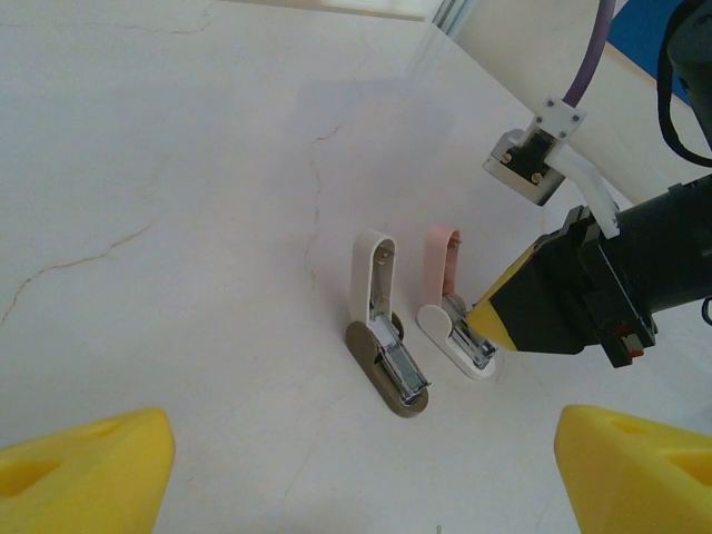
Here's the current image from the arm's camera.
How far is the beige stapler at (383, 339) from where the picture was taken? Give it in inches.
10.3 in.
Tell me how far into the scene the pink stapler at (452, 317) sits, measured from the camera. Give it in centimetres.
30.2 cm.
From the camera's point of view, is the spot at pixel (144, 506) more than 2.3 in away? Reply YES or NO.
YES.
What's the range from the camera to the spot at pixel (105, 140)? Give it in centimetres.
29.5 cm.
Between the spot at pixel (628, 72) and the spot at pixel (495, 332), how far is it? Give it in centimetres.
59.4 cm.
